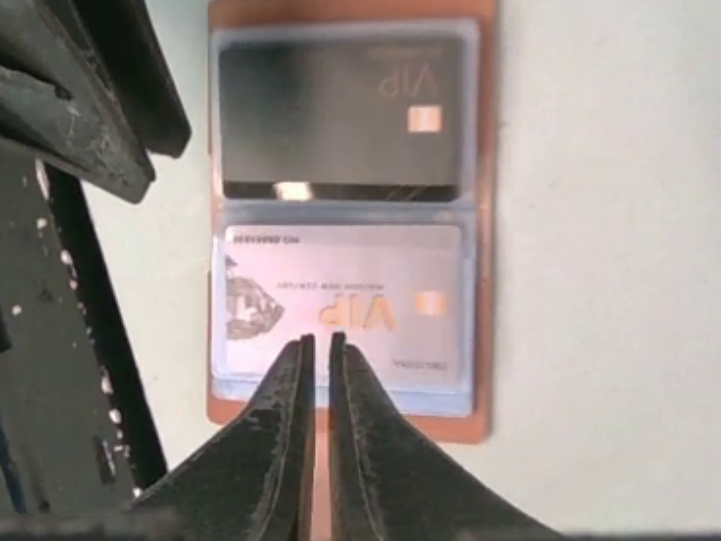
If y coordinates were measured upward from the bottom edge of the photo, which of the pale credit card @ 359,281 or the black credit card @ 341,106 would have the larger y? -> the black credit card
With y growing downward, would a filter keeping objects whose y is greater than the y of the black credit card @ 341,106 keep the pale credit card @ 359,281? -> yes
